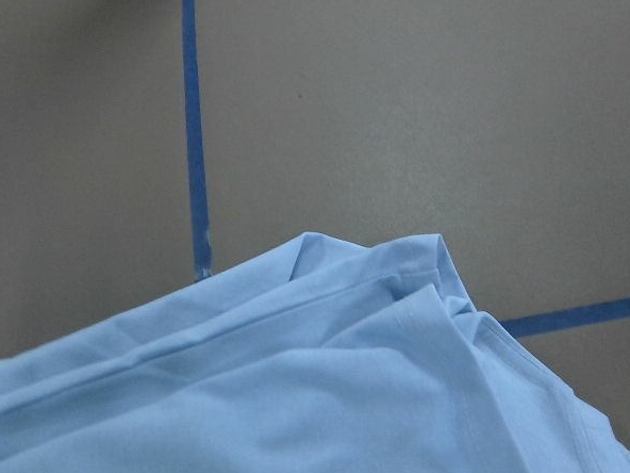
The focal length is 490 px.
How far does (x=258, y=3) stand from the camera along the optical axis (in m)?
0.39

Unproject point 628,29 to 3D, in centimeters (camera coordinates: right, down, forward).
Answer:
(23.8, -15.7, 36.4)

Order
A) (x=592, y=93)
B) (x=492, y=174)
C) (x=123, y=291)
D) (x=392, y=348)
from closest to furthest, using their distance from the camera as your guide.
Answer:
(x=392, y=348), (x=123, y=291), (x=492, y=174), (x=592, y=93)

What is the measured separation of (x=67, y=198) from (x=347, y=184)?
17.0 cm

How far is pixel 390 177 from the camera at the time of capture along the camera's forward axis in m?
0.30

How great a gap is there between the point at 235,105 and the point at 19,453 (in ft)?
0.76

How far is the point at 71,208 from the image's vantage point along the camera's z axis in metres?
0.30

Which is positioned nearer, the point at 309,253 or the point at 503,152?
the point at 309,253

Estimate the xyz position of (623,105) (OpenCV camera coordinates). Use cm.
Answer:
(20.8, -8.8, 32.5)

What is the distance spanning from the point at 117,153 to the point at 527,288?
0.26 m

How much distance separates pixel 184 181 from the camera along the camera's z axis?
0.31 meters

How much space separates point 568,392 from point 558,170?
137 mm

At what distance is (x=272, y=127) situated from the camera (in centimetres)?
32.6

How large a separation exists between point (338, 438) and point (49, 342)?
0.16 m

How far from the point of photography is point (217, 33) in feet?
1.24

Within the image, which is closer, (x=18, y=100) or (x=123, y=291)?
(x=123, y=291)

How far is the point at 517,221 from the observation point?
283mm

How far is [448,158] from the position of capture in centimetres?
30.8

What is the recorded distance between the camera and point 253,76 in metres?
0.35

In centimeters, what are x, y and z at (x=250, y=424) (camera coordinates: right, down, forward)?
(-2.8, 8.3, 21.8)

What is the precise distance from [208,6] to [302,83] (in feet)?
0.39

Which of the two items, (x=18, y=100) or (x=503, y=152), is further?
(x=18, y=100)

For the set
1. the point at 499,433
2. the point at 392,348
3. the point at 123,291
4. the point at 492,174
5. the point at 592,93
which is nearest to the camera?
the point at 499,433
